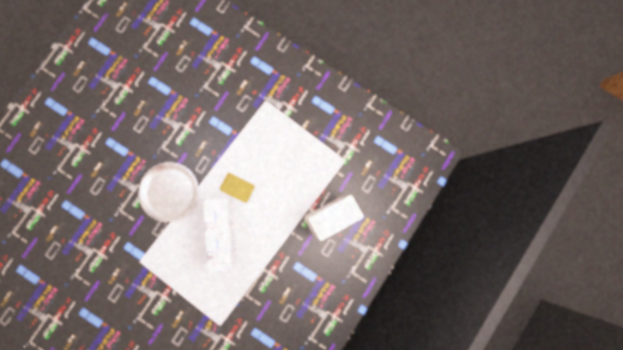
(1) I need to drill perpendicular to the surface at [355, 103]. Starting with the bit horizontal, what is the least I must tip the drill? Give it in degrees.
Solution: About 90 deg
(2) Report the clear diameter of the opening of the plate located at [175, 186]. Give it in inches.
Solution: About 6.2 in
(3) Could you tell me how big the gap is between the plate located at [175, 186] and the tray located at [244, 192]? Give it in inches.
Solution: About 2.2 in
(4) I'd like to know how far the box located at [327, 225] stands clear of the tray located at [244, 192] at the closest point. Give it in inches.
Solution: About 6.2 in
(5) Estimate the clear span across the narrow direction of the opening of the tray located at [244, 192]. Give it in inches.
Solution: About 1.9 in
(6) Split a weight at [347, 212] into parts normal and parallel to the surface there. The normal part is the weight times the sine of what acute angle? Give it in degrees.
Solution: About 90 deg
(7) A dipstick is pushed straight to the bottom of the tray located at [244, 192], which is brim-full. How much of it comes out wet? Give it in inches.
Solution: About 0.3 in
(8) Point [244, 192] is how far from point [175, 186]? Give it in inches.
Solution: About 7.6 in
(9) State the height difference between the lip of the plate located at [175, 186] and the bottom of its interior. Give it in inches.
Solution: About 0.4 in
